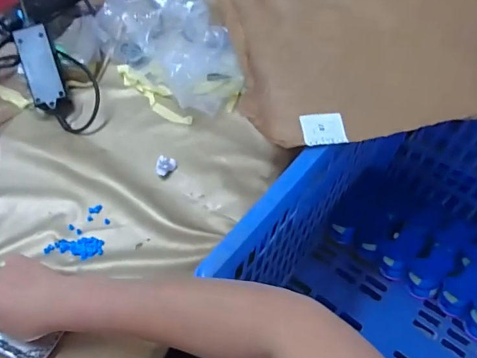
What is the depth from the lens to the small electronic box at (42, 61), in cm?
62.0
